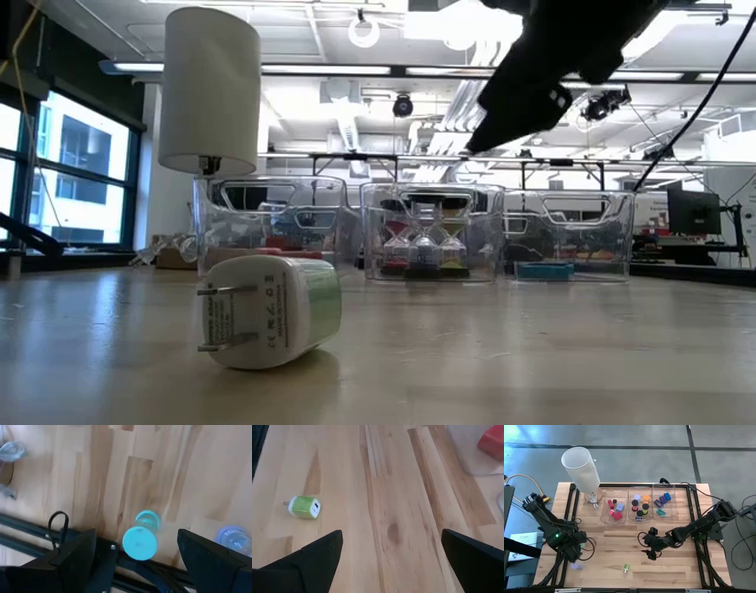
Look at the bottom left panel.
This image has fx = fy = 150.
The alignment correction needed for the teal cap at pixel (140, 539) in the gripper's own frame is 1 cm to the right and 4 cm down.
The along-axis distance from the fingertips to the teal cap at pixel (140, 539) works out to 6 cm.
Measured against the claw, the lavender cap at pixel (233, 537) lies right.
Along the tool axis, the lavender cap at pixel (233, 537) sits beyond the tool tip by 10 cm.
